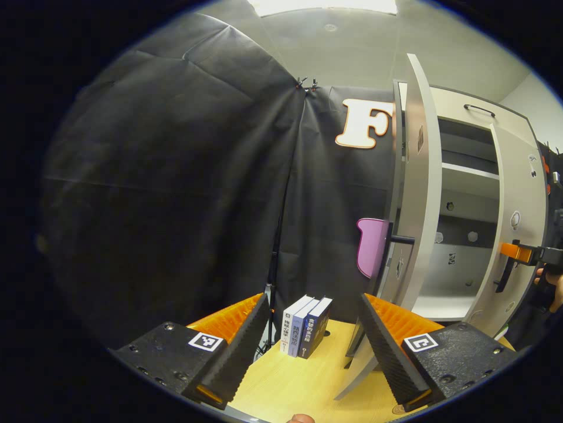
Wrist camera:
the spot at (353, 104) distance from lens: 703 millimetres
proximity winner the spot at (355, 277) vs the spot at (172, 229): The spot at (172, 229)
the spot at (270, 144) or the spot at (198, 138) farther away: The spot at (270, 144)
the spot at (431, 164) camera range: 134 millimetres
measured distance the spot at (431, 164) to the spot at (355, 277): 743 millimetres
